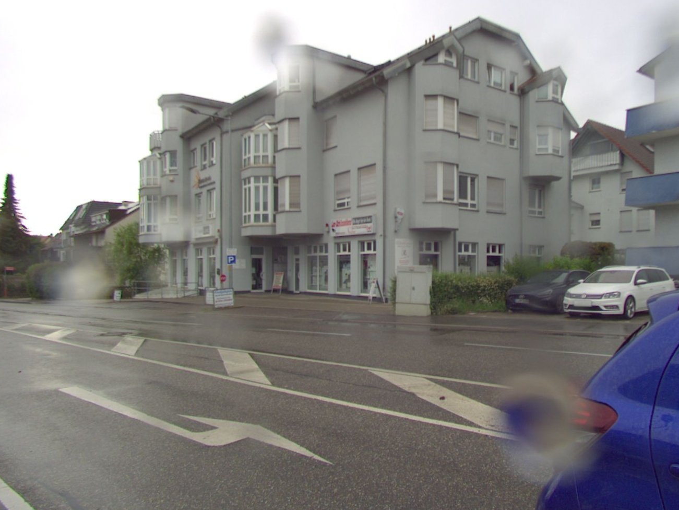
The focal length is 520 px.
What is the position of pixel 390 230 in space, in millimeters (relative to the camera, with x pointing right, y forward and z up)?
(2196, 21980, 1007)

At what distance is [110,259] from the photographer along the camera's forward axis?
164 ft

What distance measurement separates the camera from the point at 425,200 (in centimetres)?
2213

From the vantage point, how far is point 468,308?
55.6ft

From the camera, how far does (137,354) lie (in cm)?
1022

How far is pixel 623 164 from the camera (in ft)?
120

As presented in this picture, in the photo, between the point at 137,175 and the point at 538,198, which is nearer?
the point at 538,198

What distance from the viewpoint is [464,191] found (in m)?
26.5

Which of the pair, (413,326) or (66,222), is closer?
(413,326)

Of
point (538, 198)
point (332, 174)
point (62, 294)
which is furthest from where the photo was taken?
point (62, 294)

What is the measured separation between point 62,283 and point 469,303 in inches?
1368

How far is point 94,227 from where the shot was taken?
67.0 m

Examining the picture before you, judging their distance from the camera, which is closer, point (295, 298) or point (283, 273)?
point (295, 298)

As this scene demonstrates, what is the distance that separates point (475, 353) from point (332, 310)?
37.6 feet

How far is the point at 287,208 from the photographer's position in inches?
1029

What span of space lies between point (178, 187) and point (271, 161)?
8.90 meters

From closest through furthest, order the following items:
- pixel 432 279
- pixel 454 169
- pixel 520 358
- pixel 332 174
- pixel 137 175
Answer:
1. pixel 520 358
2. pixel 432 279
3. pixel 454 169
4. pixel 332 174
5. pixel 137 175

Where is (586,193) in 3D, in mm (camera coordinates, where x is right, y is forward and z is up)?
(19117, 39029, 4649)

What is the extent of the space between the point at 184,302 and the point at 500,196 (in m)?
17.3

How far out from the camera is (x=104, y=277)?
163 ft

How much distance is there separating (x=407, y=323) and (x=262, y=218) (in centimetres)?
1357

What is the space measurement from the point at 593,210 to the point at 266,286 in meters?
25.4

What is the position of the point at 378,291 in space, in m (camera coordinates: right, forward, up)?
(1.70, 22.31, -1.53)
